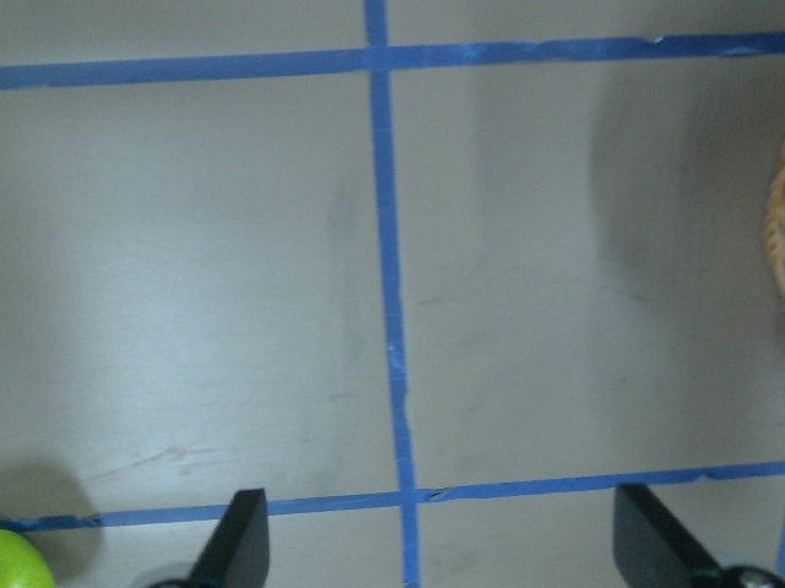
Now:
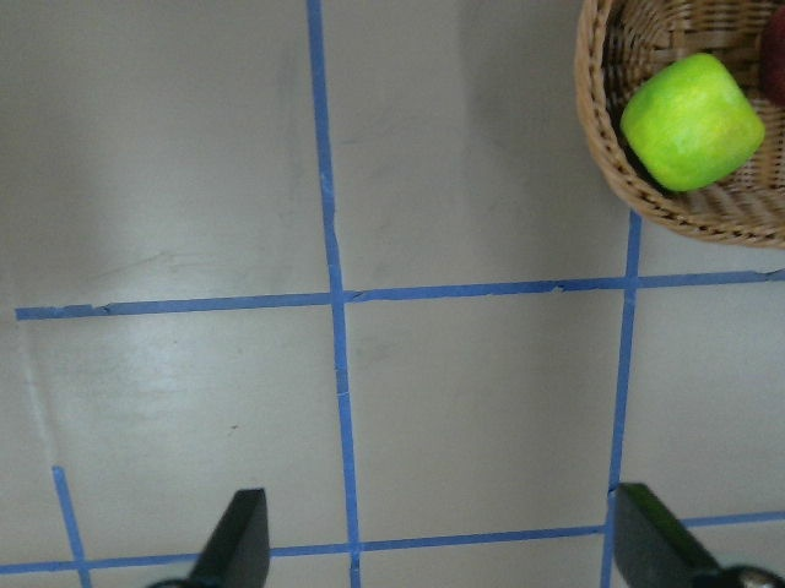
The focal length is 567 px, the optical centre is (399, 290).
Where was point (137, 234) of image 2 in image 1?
[135, 427]
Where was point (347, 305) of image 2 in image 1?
[422, 507]
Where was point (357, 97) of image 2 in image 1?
[442, 243]
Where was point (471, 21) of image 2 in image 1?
[609, 136]
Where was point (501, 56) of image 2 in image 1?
[648, 183]
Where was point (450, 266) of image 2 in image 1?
[563, 455]
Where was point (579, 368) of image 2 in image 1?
hidden
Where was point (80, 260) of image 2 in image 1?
[57, 461]
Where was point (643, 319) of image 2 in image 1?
out of view
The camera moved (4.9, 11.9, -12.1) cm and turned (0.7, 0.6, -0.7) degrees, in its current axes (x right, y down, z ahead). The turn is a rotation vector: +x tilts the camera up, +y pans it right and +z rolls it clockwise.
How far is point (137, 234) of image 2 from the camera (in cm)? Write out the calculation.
In image 1: (135, 427)
Lens distortion: small
Corrected for the turn = (135, 427) rotated by (-0.7, -0.6, 0.7) degrees = (125, 432)
Shift in y = 432 − 234 = 198 px
Pixels from centre = 432 − 290 = 142 px
Depth = (focal length × move down − pixels from centre × move ahead) / shift = (567 × 11.9 − 142 × (-12.1)) / 198 = (6747.3 − (-1718.2)) / 198 = 8465.5 / 198 = 42.8 cm
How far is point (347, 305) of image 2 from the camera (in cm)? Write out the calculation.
In image 1: (422, 507)
Lens distortion: small
Corrected for the turn = (422, 507) rotated by (-0.7, -0.6, 0.7) degrees = (413, 515)
Shift in y = 515 − 305 = 210 px
Pixels from centre = 515 − 290 = 225 px
Depth = (focal length × move down − pixels from centre × move ahead) / shift = (567 × 11.9 − 225 × (-12.1)) / 210 = (6747.3 − (-2722.5)) / 210 = 9469.8 / 210 = 45.1 cm
